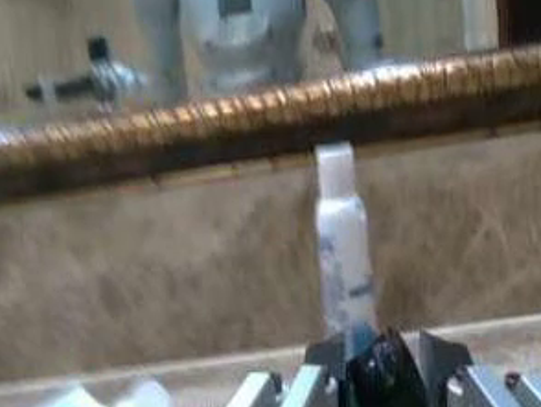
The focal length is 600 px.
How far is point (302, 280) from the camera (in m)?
0.534
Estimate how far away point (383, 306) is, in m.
0.531
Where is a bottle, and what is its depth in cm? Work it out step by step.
Pixel: (343, 231)
Endpoints: (321, 254), (367, 250)
Size in pixels = √((367 − 321)² + (254 − 250)²) = 46 px
True size ≈ 3.4 cm
Depth = focal length × true size ÷ size in pixels = 600 × 3.4 ÷ 46 = 44.3 cm
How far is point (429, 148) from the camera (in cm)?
51.5
